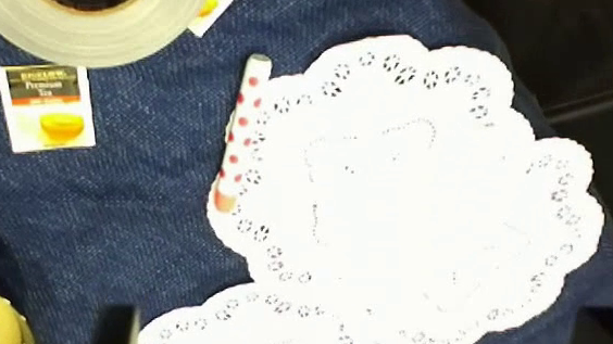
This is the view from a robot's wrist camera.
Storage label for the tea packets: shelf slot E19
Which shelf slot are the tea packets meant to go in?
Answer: Slot E19
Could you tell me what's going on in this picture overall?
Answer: Several small items are spread out on dark blue fabric, seen from above. There are lacy white doilies, a slim stick with a dotted pattern, tea packets and part of a roll that looks like tape. A bit of something yellow also peeks in at the lower left.
Relative to the camera, is the larger doily seen at column 423, row 211 farther off than the marker seen at column 244, row 134? Yes or no?
Answer: yes
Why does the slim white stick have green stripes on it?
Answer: It actually has red dots, not green stripes.
What depth would a depth sensor at the camera report for the spot at pixel column 534, row 72 in mm? Reply in plain English.
Answer: Its depth is about 1553 millimeters.
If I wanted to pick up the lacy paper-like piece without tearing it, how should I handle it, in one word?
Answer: Gently
